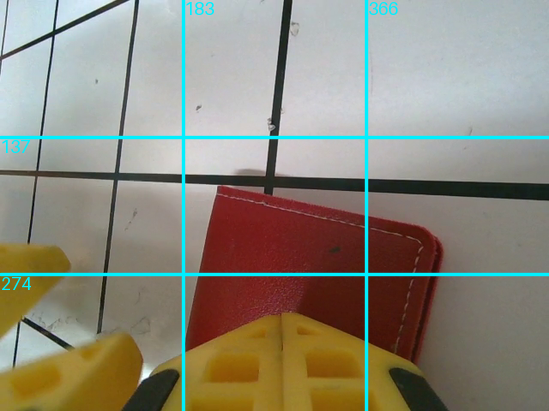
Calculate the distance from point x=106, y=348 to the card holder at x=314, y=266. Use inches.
~2.6 inches
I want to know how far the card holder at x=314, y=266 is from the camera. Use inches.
~3.9 inches
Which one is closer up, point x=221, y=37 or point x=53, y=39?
Point x=221, y=37
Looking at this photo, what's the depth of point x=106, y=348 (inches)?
~3.9 inches
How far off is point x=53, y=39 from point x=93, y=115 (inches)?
~3.7 inches
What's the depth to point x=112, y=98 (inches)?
~7.4 inches
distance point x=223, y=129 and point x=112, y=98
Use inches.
~3.5 inches
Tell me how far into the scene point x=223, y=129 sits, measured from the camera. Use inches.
~5.4 inches
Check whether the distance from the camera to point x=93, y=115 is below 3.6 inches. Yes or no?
No
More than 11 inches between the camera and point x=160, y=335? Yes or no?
No
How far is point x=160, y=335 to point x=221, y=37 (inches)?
~5.2 inches
